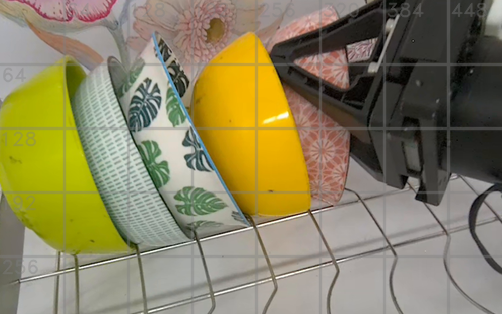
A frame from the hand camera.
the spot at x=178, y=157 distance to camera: 212 millimetres
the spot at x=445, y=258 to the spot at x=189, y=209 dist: 187 millimetres
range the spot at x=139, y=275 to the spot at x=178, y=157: 118 millimetres
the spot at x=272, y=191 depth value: 238 millimetres
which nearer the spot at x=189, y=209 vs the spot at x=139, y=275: the spot at x=189, y=209
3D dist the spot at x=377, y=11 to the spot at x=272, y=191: 99 millimetres
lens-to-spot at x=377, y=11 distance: 208 millimetres
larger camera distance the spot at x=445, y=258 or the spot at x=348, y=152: the spot at x=445, y=258
